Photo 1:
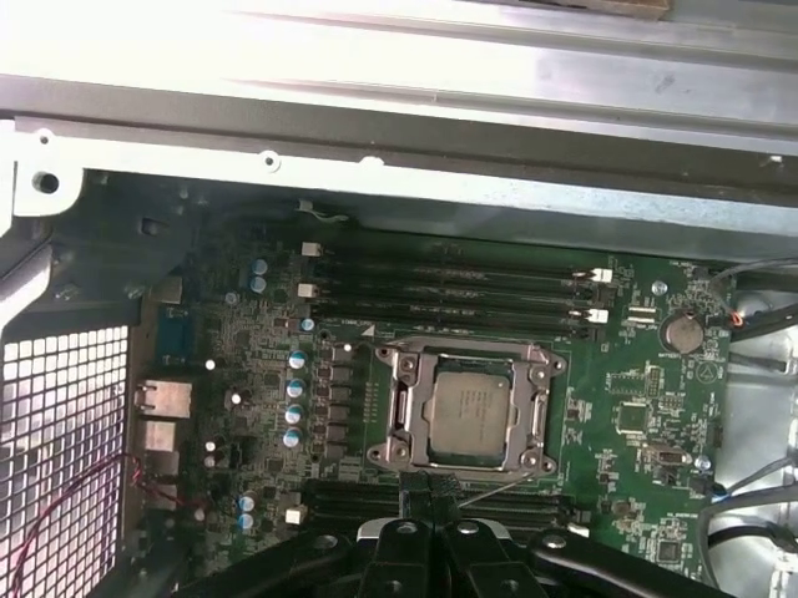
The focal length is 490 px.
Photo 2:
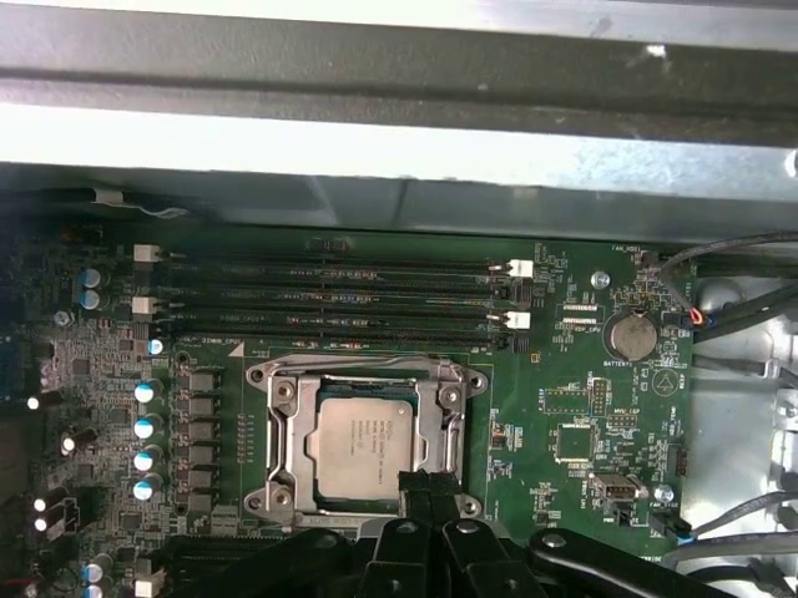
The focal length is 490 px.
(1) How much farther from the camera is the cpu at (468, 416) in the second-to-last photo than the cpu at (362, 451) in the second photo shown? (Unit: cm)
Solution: 5.3 centimeters
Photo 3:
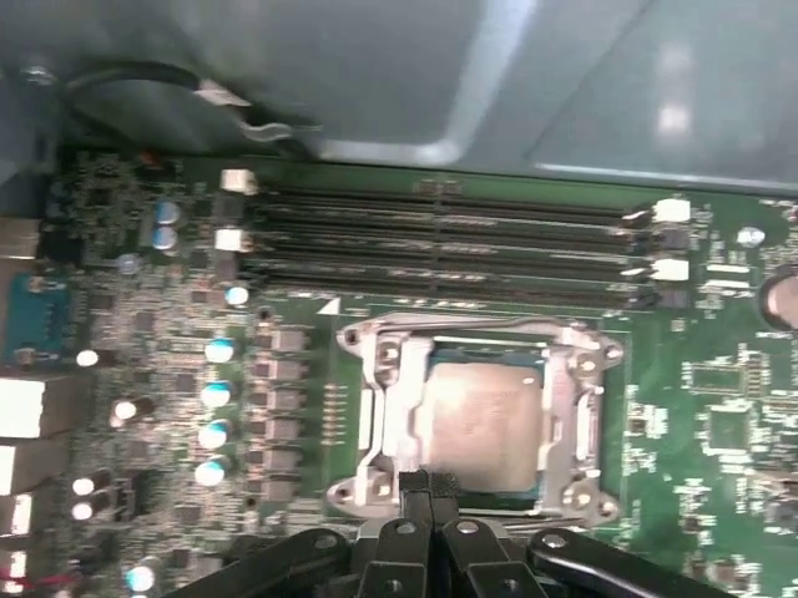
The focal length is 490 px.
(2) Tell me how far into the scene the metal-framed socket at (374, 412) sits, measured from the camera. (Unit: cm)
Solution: 17.5 centimeters
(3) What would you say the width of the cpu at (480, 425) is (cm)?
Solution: 4.4 centimeters
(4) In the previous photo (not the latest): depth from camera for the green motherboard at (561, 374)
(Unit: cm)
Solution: 22.0 centimeters
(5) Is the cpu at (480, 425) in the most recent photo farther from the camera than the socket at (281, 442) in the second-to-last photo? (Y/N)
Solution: N
